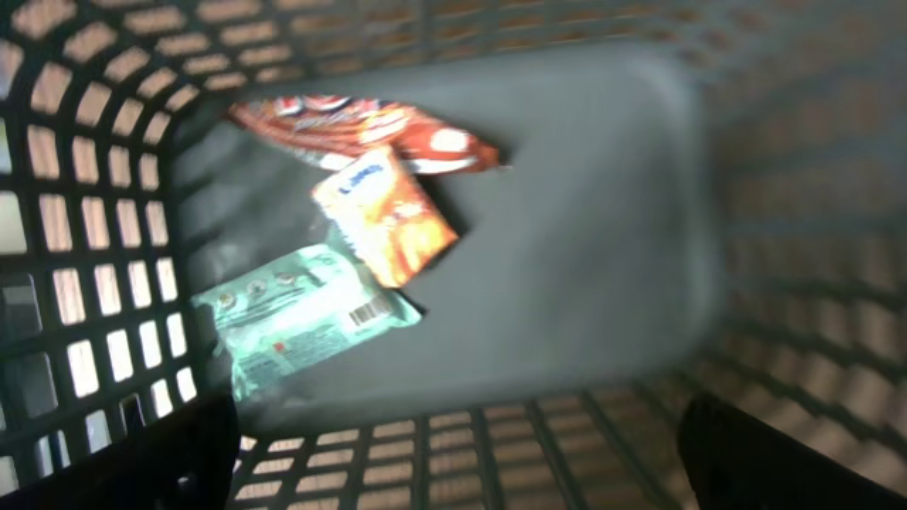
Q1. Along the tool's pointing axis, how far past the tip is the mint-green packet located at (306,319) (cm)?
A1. 16 cm

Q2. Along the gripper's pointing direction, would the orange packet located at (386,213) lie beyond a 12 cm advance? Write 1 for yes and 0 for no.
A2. 1

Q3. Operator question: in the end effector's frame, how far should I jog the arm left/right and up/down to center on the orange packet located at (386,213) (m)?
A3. 0.04 m to the left, then 0.02 m down

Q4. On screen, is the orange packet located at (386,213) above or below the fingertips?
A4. above

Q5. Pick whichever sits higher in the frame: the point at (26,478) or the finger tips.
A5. the finger tips

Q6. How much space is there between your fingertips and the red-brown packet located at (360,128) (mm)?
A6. 239 mm

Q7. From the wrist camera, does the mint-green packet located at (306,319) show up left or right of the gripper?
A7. left

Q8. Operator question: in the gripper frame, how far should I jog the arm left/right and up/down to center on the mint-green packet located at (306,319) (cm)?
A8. 9 cm to the left, then 9 cm down

